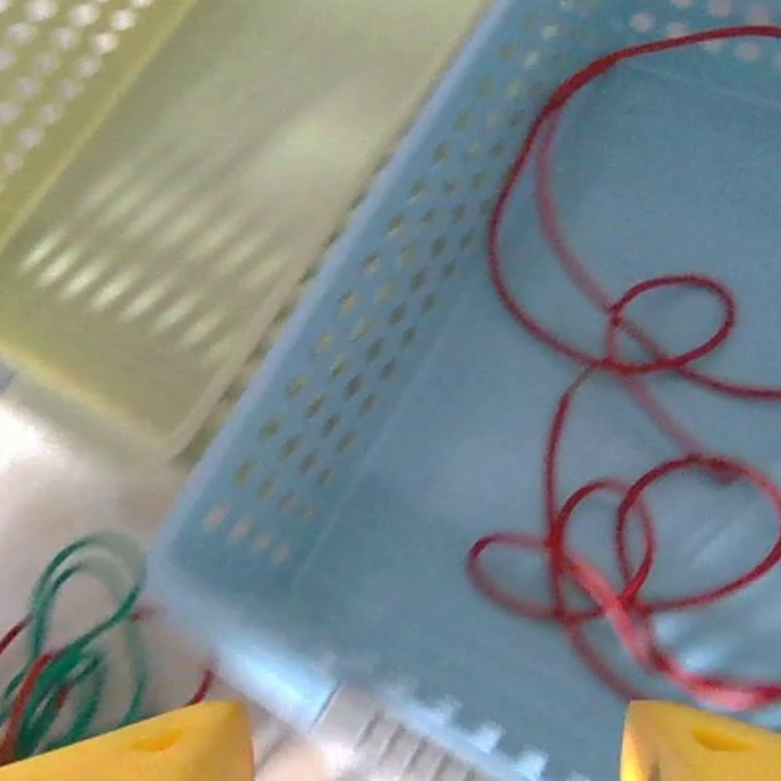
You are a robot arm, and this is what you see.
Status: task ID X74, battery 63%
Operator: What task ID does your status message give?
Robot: X74
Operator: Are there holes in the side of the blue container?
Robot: Yes, rows of them.
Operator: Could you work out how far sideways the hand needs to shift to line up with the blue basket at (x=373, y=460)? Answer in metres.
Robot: 0.022 m left
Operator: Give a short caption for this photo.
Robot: Looking down at plastic baskets and colourful cords
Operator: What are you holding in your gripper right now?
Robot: Nothing; the yellow fingers are apart with no object between them in their grip.
